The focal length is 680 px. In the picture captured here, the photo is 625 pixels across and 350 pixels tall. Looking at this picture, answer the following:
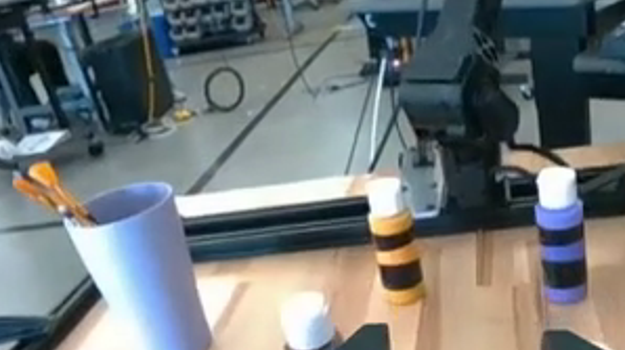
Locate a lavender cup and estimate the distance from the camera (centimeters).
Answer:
(156, 273), 49.6 centimeters

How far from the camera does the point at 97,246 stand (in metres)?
0.481

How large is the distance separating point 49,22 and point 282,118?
1.392 m

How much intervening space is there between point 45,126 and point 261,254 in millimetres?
3974

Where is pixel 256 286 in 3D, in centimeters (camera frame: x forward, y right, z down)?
(61.8, -4.8, 10.1)

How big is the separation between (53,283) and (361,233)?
2419mm

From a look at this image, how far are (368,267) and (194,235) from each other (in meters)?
0.203

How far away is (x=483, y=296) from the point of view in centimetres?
51.6

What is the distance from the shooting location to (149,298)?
1.642 ft

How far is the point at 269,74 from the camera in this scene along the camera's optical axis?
5.085 metres

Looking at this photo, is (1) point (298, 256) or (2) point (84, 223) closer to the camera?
(2) point (84, 223)

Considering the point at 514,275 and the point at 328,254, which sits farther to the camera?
the point at 328,254

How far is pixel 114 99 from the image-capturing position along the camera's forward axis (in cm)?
447.6

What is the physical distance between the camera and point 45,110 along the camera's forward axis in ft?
14.109

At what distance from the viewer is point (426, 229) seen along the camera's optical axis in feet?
2.059

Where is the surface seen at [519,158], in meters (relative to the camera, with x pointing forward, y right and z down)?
(0.717, 0.223, -0.018)

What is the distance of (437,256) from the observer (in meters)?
0.590

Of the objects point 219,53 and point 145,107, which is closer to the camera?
point 145,107
